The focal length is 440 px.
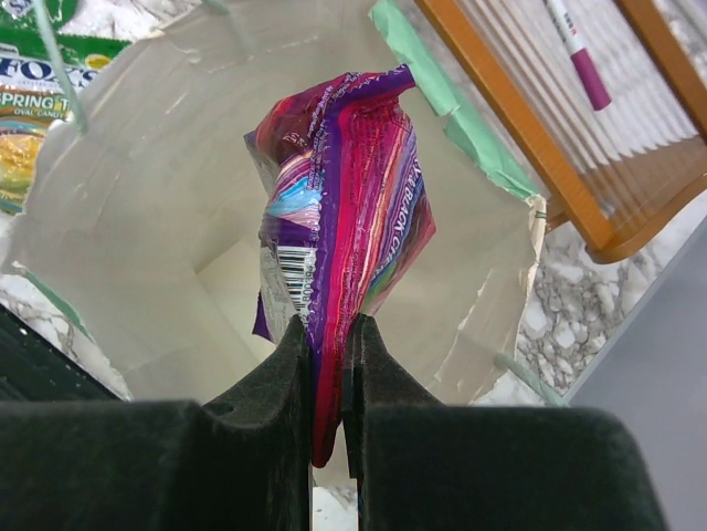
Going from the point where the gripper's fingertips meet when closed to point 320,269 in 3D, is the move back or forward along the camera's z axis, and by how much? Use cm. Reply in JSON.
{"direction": "back", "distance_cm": 3.0}

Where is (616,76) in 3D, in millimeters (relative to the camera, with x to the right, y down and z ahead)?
(293, -213, 482)

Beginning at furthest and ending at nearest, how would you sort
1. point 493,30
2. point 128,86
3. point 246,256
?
point 493,30 → point 246,256 → point 128,86

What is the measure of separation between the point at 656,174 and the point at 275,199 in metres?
0.339

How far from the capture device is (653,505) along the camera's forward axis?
30 mm

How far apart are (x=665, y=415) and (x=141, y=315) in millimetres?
475

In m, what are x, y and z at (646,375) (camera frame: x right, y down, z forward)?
(0.314, 0.116, 0.464)

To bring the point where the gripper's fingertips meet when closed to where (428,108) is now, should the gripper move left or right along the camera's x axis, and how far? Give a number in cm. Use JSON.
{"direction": "right", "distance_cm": 3.9}

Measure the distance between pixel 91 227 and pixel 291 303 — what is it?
12.4 cm

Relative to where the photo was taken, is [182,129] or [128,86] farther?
[182,129]

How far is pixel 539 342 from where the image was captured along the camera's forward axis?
468 millimetres

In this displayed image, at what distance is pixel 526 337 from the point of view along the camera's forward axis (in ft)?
1.526

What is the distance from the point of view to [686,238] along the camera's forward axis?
507 millimetres

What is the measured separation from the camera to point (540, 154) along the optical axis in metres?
0.289

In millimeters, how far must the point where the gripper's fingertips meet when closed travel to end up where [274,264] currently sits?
30

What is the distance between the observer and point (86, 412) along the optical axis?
33mm

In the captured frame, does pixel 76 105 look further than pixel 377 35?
No

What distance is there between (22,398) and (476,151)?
16.70 inches

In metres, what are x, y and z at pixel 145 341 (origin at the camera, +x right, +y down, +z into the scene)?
(-0.094, 0.033, 0.193)

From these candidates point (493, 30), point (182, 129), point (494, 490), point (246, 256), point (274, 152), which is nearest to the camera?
point (494, 490)

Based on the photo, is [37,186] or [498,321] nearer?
[37,186]

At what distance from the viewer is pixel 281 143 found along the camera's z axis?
13.5cm

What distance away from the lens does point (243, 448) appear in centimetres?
4.0

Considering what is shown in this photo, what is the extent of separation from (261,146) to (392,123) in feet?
0.143

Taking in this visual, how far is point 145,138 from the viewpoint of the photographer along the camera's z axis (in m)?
0.199

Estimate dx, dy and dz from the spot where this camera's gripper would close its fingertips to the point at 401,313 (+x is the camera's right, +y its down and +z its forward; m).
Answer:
(0.045, 0.020, 0.209)

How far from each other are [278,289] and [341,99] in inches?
2.43
